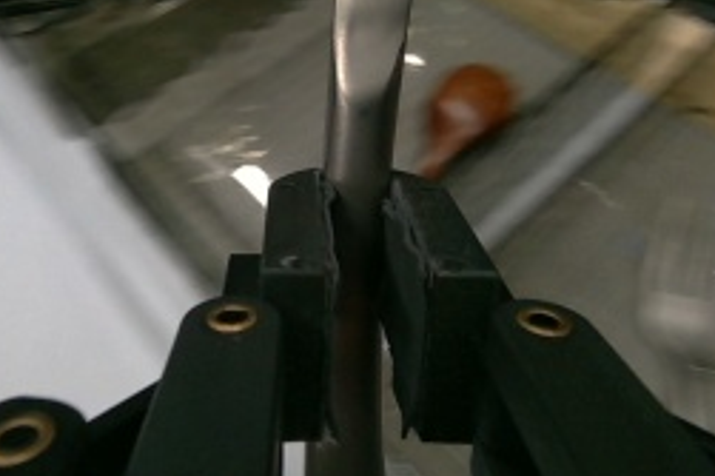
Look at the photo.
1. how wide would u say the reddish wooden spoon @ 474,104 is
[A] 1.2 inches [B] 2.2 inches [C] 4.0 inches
A
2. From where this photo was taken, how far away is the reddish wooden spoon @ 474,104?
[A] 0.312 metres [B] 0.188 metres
A
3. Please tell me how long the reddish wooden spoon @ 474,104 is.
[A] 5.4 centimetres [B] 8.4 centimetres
A
